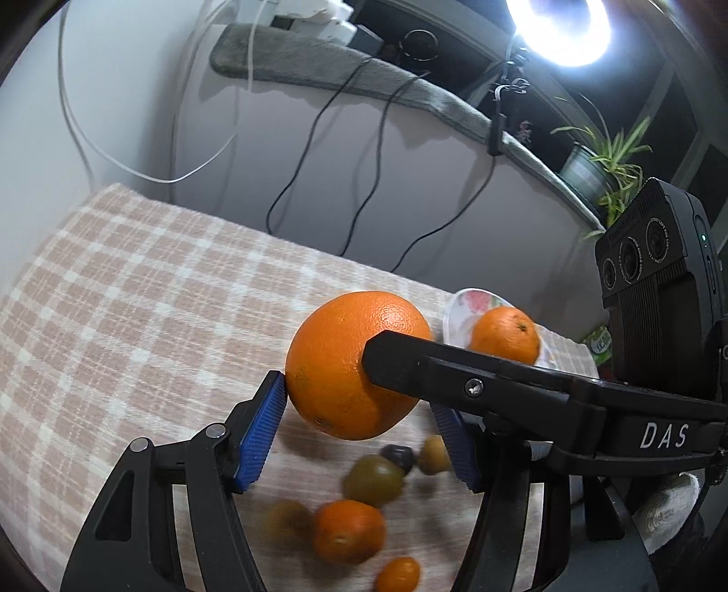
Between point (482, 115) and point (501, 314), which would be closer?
point (501, 314)

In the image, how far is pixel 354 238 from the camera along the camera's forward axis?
47.5 centimetres

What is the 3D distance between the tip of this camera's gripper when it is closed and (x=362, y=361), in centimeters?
3.7

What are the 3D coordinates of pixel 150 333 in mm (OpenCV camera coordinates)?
(-137, 20, 146)

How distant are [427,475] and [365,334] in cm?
13.3

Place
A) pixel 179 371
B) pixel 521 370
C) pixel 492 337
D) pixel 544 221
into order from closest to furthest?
pixel 521 370
pixel 179 371
pixel 492 337
pixel 544 221

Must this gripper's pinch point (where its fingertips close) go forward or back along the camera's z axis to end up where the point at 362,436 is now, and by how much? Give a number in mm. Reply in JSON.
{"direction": "back", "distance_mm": 23}

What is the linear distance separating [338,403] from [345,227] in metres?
0.396

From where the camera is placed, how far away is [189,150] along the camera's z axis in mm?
332

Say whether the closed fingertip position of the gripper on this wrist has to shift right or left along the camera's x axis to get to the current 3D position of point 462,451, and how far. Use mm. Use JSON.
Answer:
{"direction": "right", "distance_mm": 33}

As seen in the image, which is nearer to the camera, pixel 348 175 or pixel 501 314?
pixel 501 314

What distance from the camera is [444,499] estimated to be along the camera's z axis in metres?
0.156

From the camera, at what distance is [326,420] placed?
102 mm

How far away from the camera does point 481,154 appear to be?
350 millimetres

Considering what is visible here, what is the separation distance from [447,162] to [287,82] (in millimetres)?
256

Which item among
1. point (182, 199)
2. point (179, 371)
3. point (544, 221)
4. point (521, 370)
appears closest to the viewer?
point (521, 370)

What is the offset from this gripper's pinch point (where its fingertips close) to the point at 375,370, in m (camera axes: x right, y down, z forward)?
(0.006, -0.012, -0.038)

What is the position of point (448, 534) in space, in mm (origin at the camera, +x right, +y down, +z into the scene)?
(62, 160, 137)

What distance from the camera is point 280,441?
0.478 ft

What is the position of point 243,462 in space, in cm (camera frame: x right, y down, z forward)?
(-3.3, 4.6, 6.6)

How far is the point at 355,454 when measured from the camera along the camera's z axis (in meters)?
0.159

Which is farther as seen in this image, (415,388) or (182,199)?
(182,199)

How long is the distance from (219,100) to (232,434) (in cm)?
41.9

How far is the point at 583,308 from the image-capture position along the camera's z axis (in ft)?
1.988

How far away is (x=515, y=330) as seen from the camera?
216mm

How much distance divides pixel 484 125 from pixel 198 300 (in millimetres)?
410
